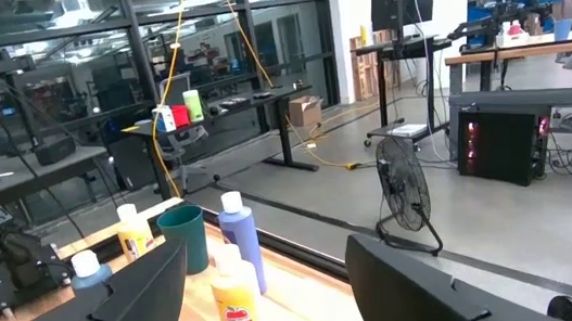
Which of the white cap at pixel x=84, y=261 or the bottle at pixel x=233, y=284 would come nearer the other if slid leftward in the camera's view?
[1] the white cap
[2] the bottle
[2]
To touch the bottle at pixel x=233, y=284 and then the white cap at pixel x=84, y=261, should the gripper travel to the left or right?
[1] left
[2] right
[1]
